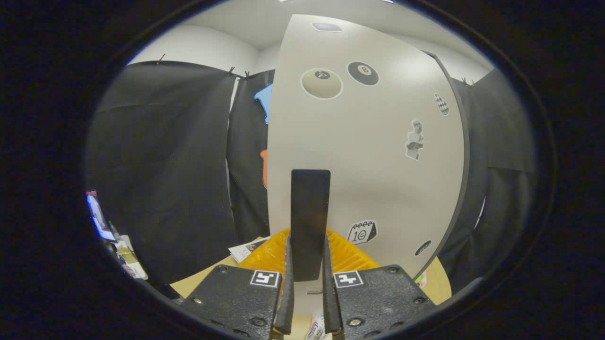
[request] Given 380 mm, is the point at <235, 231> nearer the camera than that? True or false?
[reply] False
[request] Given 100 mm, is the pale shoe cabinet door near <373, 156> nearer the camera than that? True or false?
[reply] False
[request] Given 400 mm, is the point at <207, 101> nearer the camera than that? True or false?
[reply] False
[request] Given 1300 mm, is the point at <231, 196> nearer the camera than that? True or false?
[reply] True
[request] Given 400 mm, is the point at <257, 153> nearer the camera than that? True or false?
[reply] False
